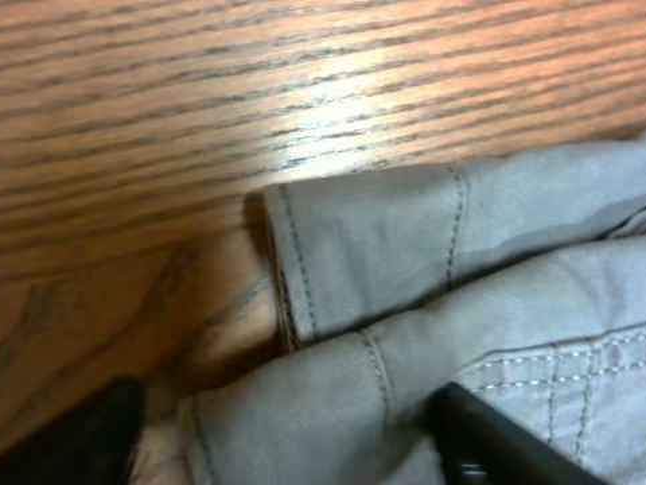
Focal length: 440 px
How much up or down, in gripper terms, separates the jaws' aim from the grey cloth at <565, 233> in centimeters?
Around 3.0 centimeters up, I think.
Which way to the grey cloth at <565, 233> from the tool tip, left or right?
I'd say right.
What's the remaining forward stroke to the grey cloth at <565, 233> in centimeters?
Around 2.0 centimeters to go.
